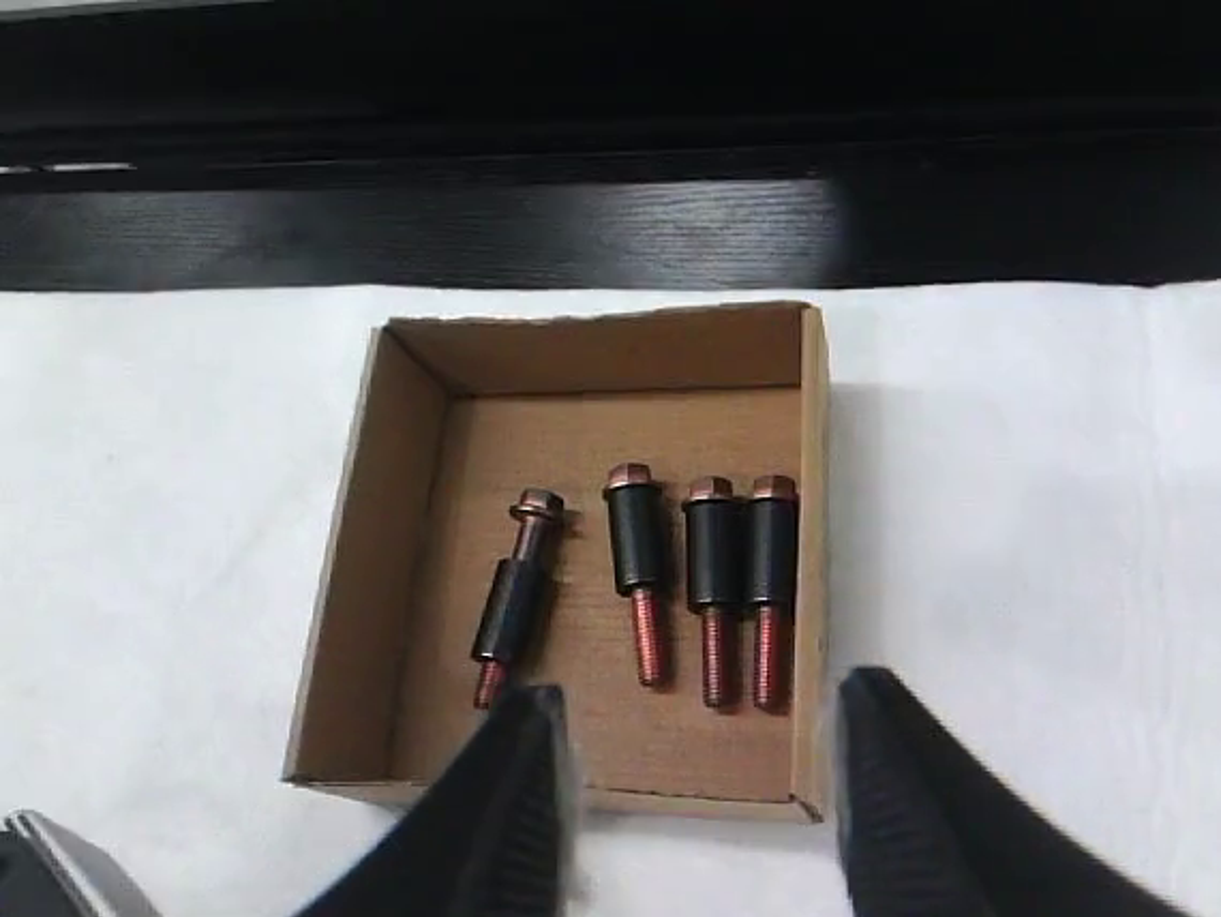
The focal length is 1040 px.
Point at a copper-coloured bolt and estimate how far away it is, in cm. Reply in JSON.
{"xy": [540, 513], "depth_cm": 37.4}
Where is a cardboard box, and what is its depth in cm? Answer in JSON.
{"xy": [478, 412], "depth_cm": 40.7}
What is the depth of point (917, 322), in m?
0.387
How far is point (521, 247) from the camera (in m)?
0.439
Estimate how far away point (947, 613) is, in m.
0.338
